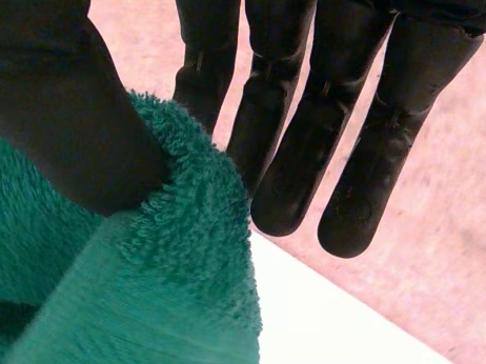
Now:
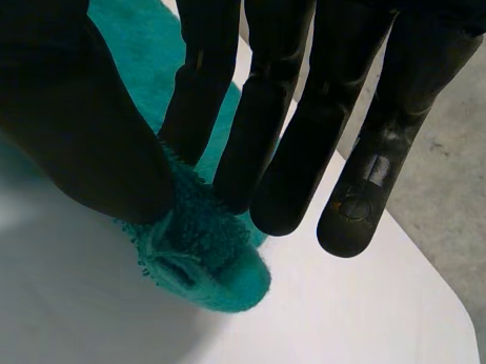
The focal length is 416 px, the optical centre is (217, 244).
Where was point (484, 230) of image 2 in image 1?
out of view
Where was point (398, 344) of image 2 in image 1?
out of view
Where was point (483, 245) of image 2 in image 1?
out of view
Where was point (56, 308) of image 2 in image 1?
out of view
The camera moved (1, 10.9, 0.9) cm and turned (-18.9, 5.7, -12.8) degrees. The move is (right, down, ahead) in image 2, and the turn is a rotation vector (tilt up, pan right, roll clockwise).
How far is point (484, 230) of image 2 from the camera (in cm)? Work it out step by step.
In image 1: out of view, so can't triangulate
Estimated depth ≈ 58.2 cm
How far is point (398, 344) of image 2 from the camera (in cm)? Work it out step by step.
In image 1: out of view, so can't triangulate
Estimated depth ≈ 37.9 cm
